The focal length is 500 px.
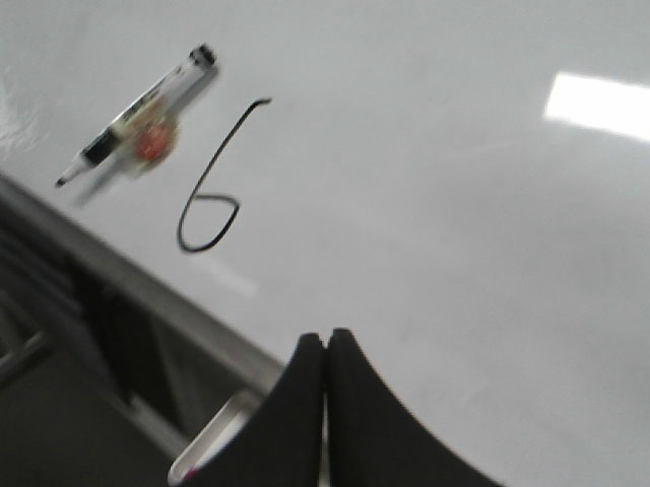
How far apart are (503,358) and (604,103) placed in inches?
5.12

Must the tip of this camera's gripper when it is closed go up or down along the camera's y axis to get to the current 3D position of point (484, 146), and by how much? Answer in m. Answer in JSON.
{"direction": "up", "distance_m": 0.076}

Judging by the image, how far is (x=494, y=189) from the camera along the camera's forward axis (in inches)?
9.87

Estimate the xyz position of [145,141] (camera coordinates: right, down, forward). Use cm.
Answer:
(-12.6, -6.3, 34.3)

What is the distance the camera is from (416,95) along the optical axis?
277mm

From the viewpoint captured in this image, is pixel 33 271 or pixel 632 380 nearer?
pixel 632 380

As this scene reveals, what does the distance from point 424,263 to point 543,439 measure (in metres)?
0.096

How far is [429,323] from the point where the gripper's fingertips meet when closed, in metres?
0.144

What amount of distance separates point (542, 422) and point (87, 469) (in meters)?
1.144

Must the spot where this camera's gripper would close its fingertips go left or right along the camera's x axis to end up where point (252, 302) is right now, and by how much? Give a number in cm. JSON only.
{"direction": "left", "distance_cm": 4.6}

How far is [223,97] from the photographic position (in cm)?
33.5

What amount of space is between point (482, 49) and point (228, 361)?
8.90 inches

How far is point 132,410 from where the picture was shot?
711 mm

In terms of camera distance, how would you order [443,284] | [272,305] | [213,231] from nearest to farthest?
[443,284] < [272,305] < [213,231]

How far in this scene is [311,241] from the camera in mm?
287

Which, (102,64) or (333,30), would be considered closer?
(333,30)

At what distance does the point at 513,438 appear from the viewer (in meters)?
0.227

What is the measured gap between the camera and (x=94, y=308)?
58.9cm

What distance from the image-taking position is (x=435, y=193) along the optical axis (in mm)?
263

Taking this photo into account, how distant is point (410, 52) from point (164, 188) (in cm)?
18.4

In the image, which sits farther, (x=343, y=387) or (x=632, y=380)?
(x=632, y=380)

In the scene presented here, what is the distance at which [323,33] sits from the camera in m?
0.311

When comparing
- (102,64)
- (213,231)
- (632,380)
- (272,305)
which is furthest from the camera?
(102,64)

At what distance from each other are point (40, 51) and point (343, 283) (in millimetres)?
356

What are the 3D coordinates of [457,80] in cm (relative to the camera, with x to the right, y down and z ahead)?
(6.9, -8.2, 26.9)

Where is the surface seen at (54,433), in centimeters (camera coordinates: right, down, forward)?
(-62.9, 46.1, 114.9)

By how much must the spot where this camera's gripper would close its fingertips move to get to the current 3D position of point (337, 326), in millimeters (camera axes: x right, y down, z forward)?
(4, 19, 154)
